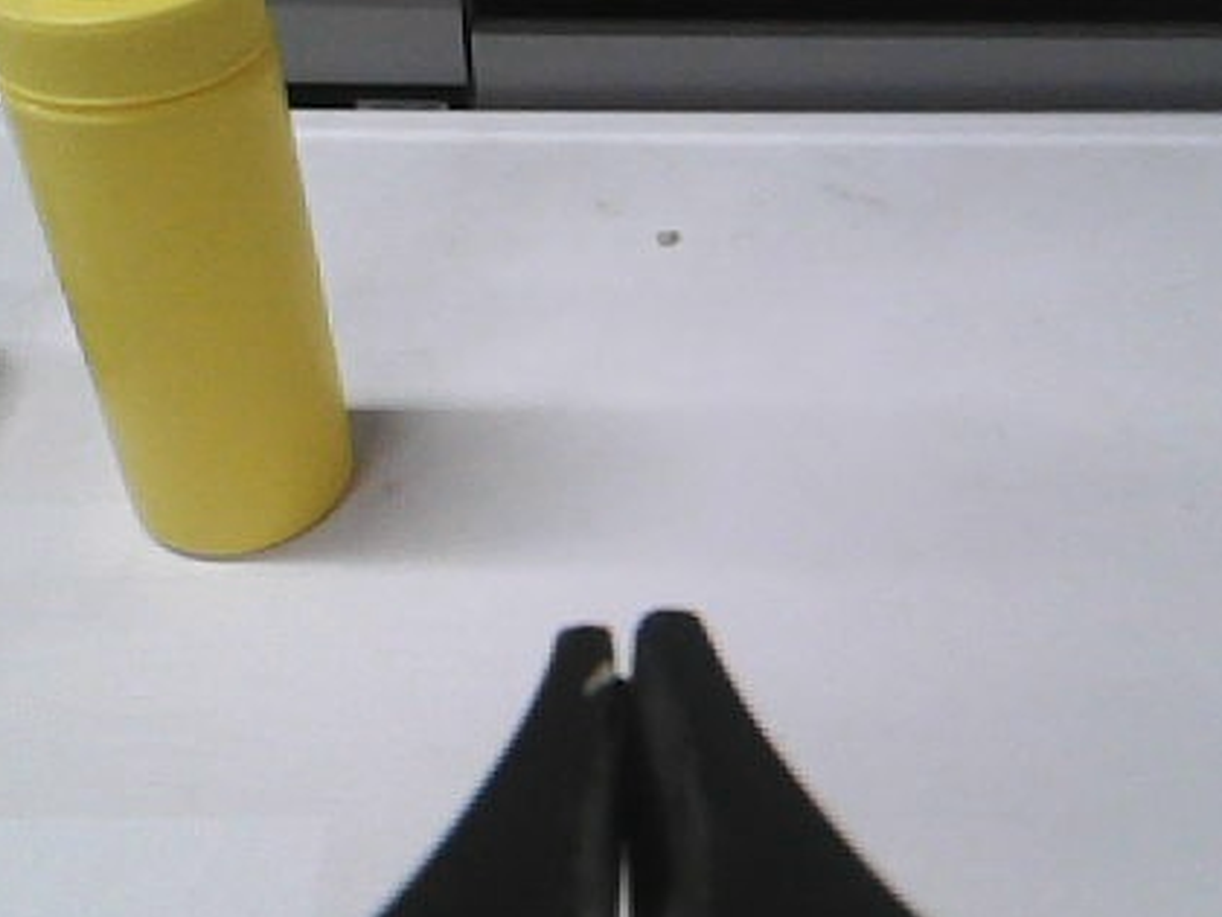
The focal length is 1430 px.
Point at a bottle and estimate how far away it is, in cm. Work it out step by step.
Pixel: (123, 18)
Edges: (36, 200), (288, 131)
Size in the image = √((288 - 36)² + (200 - 131)²) = 261 px
Physical size ≈ 5.7 cm
Depth = focal length × physical size / size in the image = 1430 × 5.7 / 261 = 31.2 cm
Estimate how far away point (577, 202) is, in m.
0.54
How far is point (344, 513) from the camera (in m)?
0.41
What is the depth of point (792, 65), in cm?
58.7
